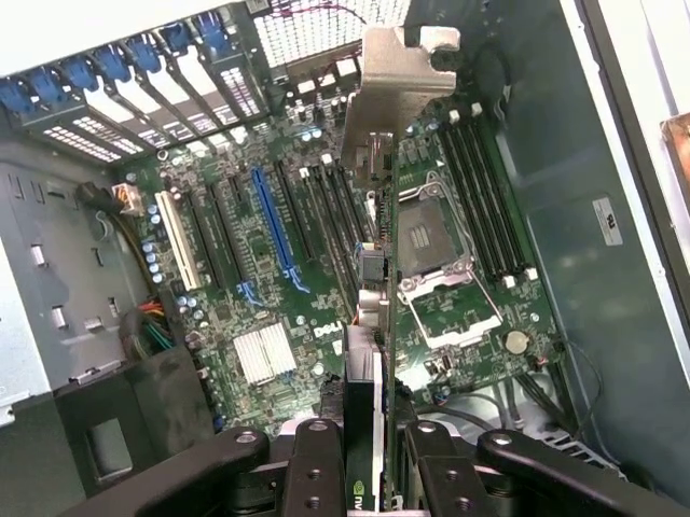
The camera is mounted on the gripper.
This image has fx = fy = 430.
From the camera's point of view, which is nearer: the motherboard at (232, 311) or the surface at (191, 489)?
The surface at (191, 489).
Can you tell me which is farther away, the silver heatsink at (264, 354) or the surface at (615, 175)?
The silver heatsink at (264, 354).
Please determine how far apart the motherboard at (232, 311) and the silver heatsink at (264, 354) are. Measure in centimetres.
4.7cm.
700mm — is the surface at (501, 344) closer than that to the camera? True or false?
True.
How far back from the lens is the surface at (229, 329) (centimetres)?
36.8cm.
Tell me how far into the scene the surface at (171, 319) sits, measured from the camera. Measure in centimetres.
34.8cm.
